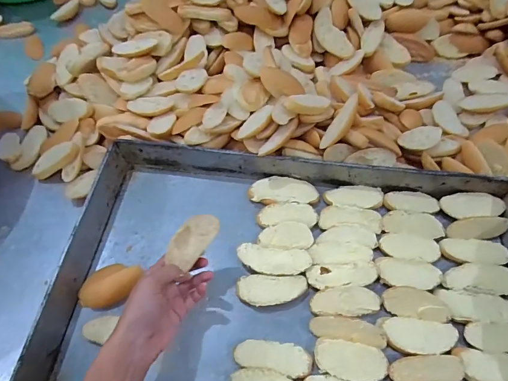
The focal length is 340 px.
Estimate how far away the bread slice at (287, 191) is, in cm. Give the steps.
Edge pixels: (247, 192), (318, 192)
True size ≈ 11.3 cm
Size in the image = 318 − 247 = 71 px
Distance from the camera = focal length × true size ÷ size in the image = 340 × 11.3 ÷ 71 = 54.1 cm
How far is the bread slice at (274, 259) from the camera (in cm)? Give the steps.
Edge pixels: (236, 254), (312, 264)
True size ≈ 10.7 cm
Size in the image = √((312 − 236)² + (264 − 254)²) = 77 px
Distance from the camera = focal length × true size ÷ size in the image = 340 × 10.7 ÷ 77 = 47.2 cm
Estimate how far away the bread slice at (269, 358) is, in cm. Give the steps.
Edge pixels: (234, 348), (312, 366)
True size ≈ 10.1 cm
Size in the image = √((312 − 234)² + (366 − 348)²) = 80 px
Distance from the camera = focal length × true size ÷ size in the image = 340 × 10.1 ÷ 80 = 42.9 cm
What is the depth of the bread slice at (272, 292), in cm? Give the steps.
Edge pixels: (236, 288), (307, 288)
True size ≈ 9.8 cm
Size in the image = 307 − 236 = 71 px
Distance from the camera = focal length × true size ÷ size in the image = 340 × 9.8 ÷ 71 = 46.9 cm
